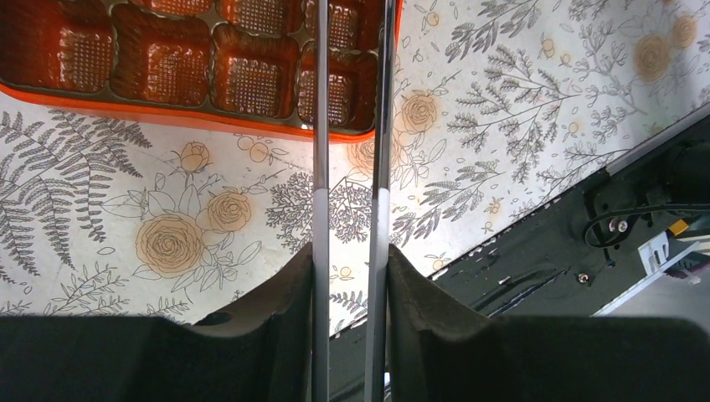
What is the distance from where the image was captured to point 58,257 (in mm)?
211

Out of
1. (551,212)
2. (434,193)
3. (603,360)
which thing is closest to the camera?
(603,360)

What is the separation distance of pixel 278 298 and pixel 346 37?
189 millimetres

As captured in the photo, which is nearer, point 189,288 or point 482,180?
point 189,288

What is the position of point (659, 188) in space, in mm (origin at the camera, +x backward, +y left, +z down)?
(-310, -263, -15)

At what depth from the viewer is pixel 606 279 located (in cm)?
32.3

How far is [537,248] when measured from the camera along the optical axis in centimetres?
30.1

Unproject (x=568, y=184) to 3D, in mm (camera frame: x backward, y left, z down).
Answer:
(-303, -179, -17)

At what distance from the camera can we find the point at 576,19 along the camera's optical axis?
28.2 centimetres

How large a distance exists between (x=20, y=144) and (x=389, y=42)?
0.698 feet

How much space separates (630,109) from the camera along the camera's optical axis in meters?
0.31

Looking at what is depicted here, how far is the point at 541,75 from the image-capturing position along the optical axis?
0.922 ft

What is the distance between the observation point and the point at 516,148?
0.28m

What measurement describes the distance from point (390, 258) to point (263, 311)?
0.06 meters

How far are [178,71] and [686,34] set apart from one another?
41.4 centimetres

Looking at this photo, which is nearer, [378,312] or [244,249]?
[378,312]

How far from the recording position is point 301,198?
0.803ft
